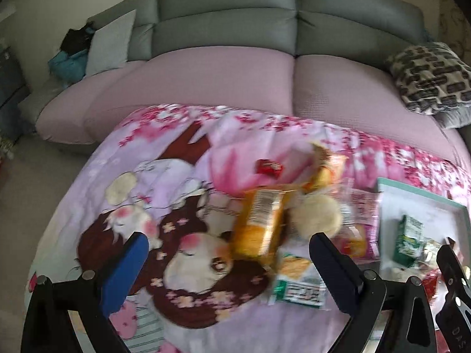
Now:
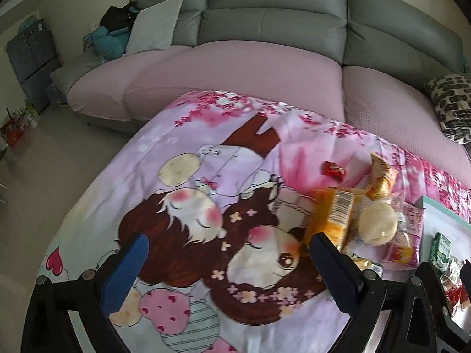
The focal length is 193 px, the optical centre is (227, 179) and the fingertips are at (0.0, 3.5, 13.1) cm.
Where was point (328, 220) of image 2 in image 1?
[248, 223]
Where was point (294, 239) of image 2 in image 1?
[225, 243]
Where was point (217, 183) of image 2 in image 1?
[151, 197]
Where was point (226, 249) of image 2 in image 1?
[163, 258]
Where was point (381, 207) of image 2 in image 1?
[315, 200]
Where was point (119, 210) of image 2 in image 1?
[77, 232]
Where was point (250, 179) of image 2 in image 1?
[180, 189]
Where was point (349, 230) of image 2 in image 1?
[284, 229]
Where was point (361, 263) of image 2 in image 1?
[298, 263]
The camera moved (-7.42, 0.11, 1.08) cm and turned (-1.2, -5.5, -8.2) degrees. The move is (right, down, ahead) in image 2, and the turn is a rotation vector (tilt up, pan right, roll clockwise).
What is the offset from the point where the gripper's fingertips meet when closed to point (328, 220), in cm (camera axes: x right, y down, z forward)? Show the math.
Same point in image 1: (248, 223)
Lens distortion: too large to triangulate
Depth ≈ 18.7 cm
Right of the camera ≈ 11.0 cm
Down from the camera ≈ 4.5 cm
From the fingertips = (right, down, depth) - fingertips = (11.0, 4.5, 18.7) - (0.0, 3.5, 13.1) = (11.0, 1.0, 5.6) cm
Between the fingers? no
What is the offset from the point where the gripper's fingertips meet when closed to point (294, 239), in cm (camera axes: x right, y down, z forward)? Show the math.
Same point in image 1: (225, 243)
Lens distortion: too large to triangulate
Depth ≈ 22.2 cm
Right of the camera ≈ 8.3 cm
Down from the camera ≈ 7.5 cm
From the fingertips = (right, down, depth) - fingertips = (8.3, 7.5, 22.2) - (0.0, 3.5, 13.1) = (8.3, 4.0, 9.1) cm
Between the fingers? no
